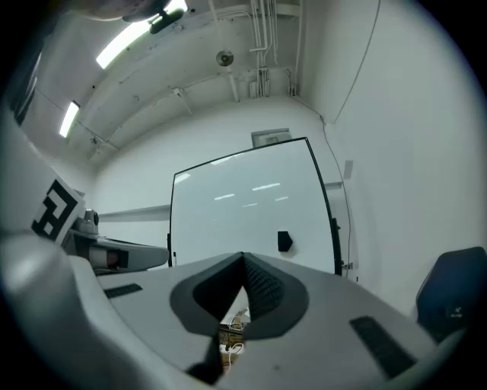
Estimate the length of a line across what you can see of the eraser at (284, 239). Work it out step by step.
Real size ≈ 11.7 cm
Endpoints: (284, 230), (286, 252)
Size in the image = √((286 − 284)² + (252 − 230)²) = 22 px
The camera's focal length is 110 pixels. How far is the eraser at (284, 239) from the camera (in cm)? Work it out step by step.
Distance from the camera = focal length × real size / size in the image = 110 × 11.7 / 22 = 58.5 cm
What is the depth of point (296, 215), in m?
0.61
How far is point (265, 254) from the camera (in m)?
0.60
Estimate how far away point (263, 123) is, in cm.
133.8
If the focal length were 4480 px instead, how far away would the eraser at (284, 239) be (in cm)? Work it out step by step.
Distance from the camera = focal length × real size / size in the image = 4480 × 11.7 / 22 = 2382.5 cm
